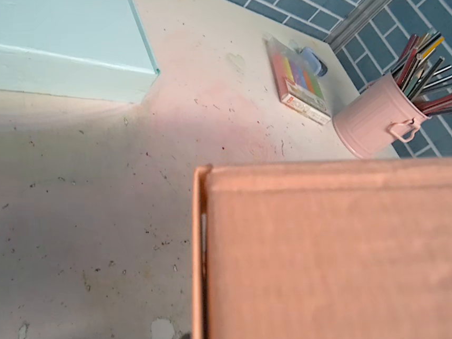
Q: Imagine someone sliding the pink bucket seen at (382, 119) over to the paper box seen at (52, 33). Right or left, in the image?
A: left
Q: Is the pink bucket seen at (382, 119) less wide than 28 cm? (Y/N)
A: Y
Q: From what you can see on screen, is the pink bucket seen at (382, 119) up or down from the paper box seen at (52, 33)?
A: down
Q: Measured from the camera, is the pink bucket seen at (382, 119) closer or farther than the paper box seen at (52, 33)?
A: farther
